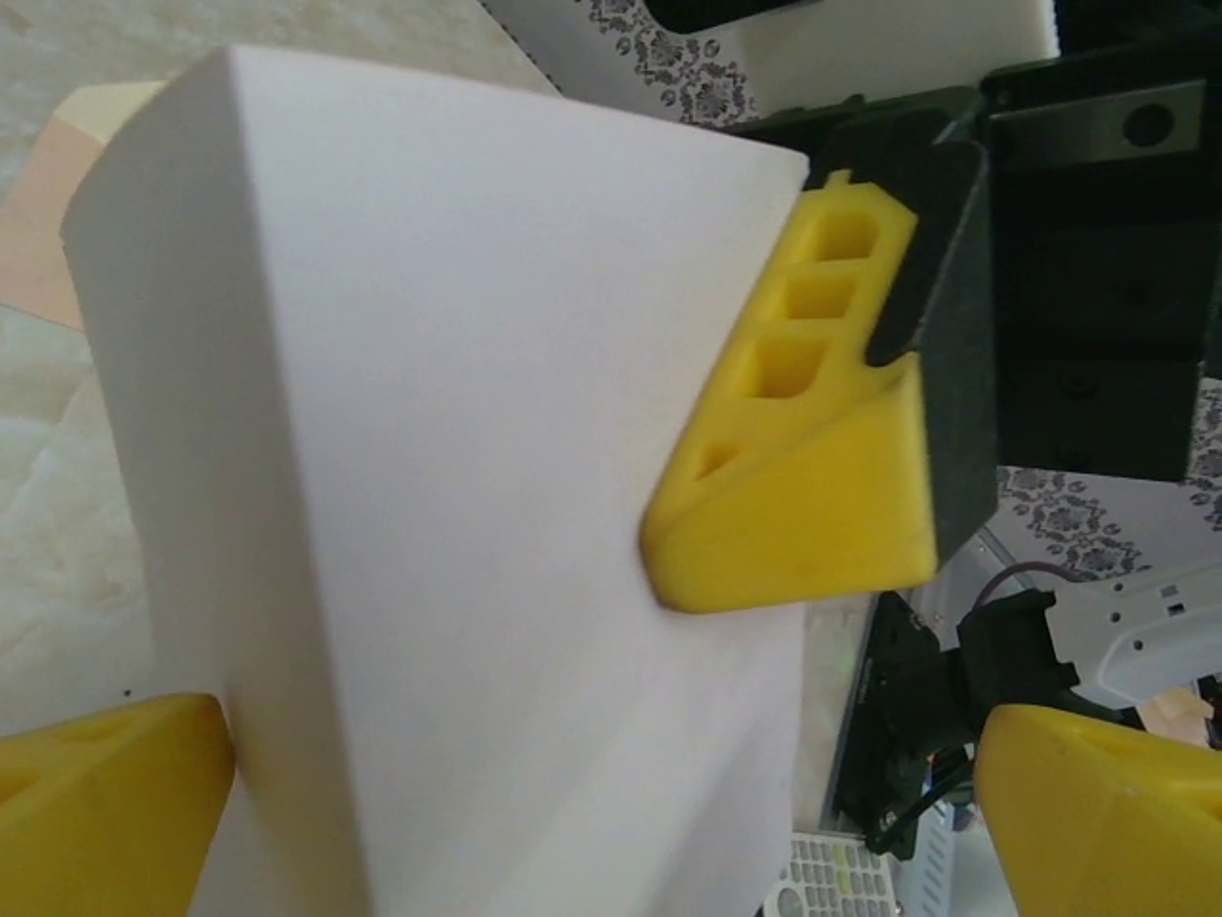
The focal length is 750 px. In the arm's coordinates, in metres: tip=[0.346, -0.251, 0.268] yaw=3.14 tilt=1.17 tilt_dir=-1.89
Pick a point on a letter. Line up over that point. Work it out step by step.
Letter: at (440, 480)
Going straight down, the gripper lands at: (604, 739)
Error right in the image ~ -0.035 m
Error up in the image ~ 0.014 m
Image right, in the arm's axes = (cos(yaw), sin(yaw)) = (cos(3.14), sin(3.14)) = (-1.000, 0.002)
Image up, in the arm's axes = (-sin(yaw), cos(yaw)) = (-0.002, -1.000)
Move = error right * image right + error up * image up = -0.035 * (-1.000, 0.002) + 0.014 * (-0.002, -1.000) = (0.035, -0.014) m
New position = tip + move = (0.346, -0.251) + (0.035, -0.014) = (0.381, -0.265) m
Distance to move = sqrt(0.035**2 + (-0.014)**2) = 0.038 m
Lined up before moving (within 0.02 m)? 0.038 >= 0.02, so no
